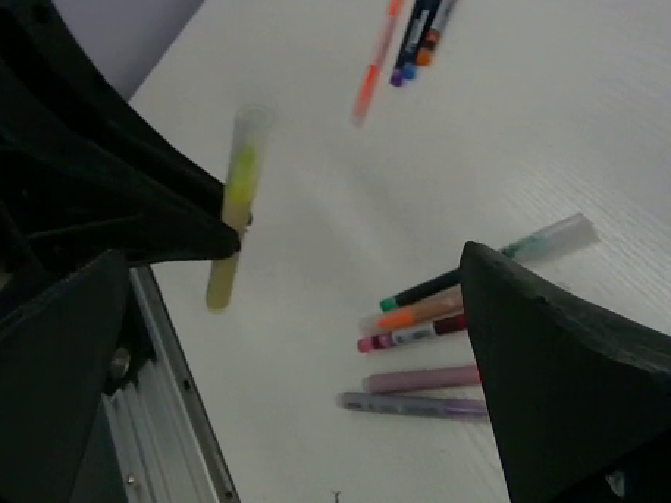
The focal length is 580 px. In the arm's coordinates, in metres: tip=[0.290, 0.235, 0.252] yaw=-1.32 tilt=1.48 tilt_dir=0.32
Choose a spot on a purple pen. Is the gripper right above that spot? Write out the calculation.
Purple pen: pixel (422, 406)
Going straight down, the gripper lands at: (569, 404)
Error right in the image ≈ -0.083 m
Error up in the image ≈ 0.010 m
Image right, in the arm's axes = (cos(yaw), sin(yaw)) = (cos(-1.32), sin(-1.32)) = (0.248, -0.969)
Image up, in the arm's axes = (-sin(yaw), cos(yaw)) = (0.969, 0.248)
Move = error right × image right + error up × image up = -0.083 × (0.248, -0.969) + 0.010 × (0.969, 0.248) = (-0.011, 0.083) m
Target = tip + move = (0.290, 0.235) + (-0.011, 0.083) = (0.279, 0.318) m
Distance to move = √((-0.011)² + 0.083²) = 0.084 m
Lined up (within 0.02 m)? 0.084 ≥ 0.02, so no
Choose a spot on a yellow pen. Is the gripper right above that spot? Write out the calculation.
Yellow pen: pixel (253, 163)
Going straight down, the gripper lands at: (569, 404)
Error right in the image ≈ -0.033 m
Error up in the image ≈ 0.053 m
Image right, in the arm's axes = (cos(yaw), sin(yaw)) = (cos(-1.32), sin(-1.32)) = (0.248, -0.969)
Image up, in the arm's axes = (-sin(yaw), cos(yaw)) = (0.969, 0.248)
Move = error right × image right + error up × image up = -0.033 × (0.248, -0.969) + 0.053 × (0.969, 0.248) = (0.043, 0.045) m
Target = tip + move = (0.290, 0.235) + (0.043, 0.045) = (0.333, 0.280) m
Distance to move = √(0.043² + 0.045²) = 0.062 m
Lined up (within 0.02 m)? 0.062 ≥ 0.02, so no
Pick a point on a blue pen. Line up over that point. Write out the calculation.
Blue pen: pixel (413, 32)
Going straight down, the gripper lands at: (569, 404)
Error right in the image ≈ -0.047 m
Error up in the image ≈ 0.289 m
Image right, in the arm's axes = (cos(yaw), sin(yaw)) = (cos(-1.32), sin(-1.32)) = (0.248, -0.969)
Image up, in the arm's axes = (-sin(yaw), cos(yaw)) = (0.969, 0.248)
Move = error right × image right + error up × image up = -0.047 × (0.248, -0.969) + 0.289 × (0.969, 0.248) = (0.268, 0.117) m
Target = tip + move = (0.290, 0.235) + (0.268, 0.117) = (0.558, 0.352) m
Distance to move = √(0.268² + 0.117²) = 0.292 m
Lined up before the move (within 0.02 m)? 0.292 ≥ 0.02, so no
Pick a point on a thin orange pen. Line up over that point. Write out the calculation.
Thin orange pen: pixel (366, 90)
Going straight down, the gripper lands at: (569, 404)
Error right in the image ≈ -0.098 m
Error up in the image ≈ 0.262 m
Image right, in the arm's axes = (cos(yaw), sin(yaw)) = (cos(-1.32), sin(-1.32)) = (0.248, -0.969)
Image up, in the arm's axes = (-sin(yaw), cos(yaw)) = (0.969, 0.248)
Move = error right × image right + error up × image up = -0.098 × (0.248, -0.969) + 0.262 × (0.969, 0.248) = (0.230, 0.160) m
Target = tip + move = (0.290, 0.235) + (0.230, 0.160) = (0.520, 0.395) m
Distance to move = √(0.230² + 0.160²) = 0.280 m
Lined up before the move (within 0.02 m)? 0.280 ≥ 0.02, so no
